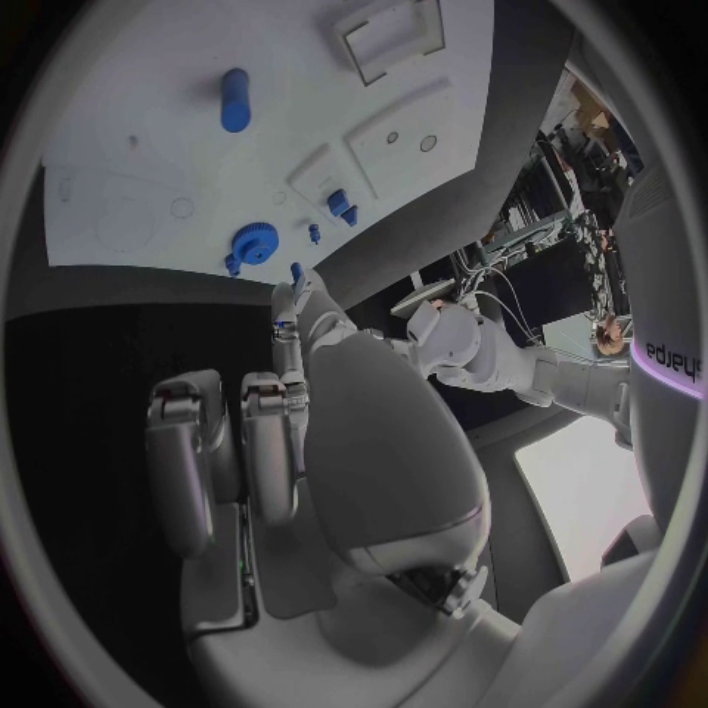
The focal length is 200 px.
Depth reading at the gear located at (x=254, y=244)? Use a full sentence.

The gear located at (x=254, y=244) is at a depth of 210 mm.

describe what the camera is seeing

A wrist-camera view of a grey robotic hand next to a white work surface with several blue parts on it, with another robot arm and a cluttered area with cables off to the right.

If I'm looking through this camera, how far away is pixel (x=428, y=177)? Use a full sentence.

The z-distance from the camera to pixel (x=428, y=177) is 229 mm.

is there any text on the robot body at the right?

Yes, it has lettering that reads "sharpa".

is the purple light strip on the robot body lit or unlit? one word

Lit

